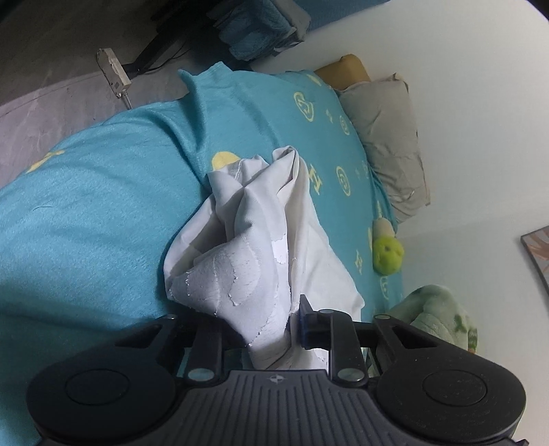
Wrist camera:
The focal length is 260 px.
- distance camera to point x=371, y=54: 906 mm.
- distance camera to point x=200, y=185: 194 mm.
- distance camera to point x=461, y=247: 1155 mm.
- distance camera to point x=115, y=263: 122 mm.
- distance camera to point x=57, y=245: 96 mm.
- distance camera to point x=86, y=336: 96 mm.
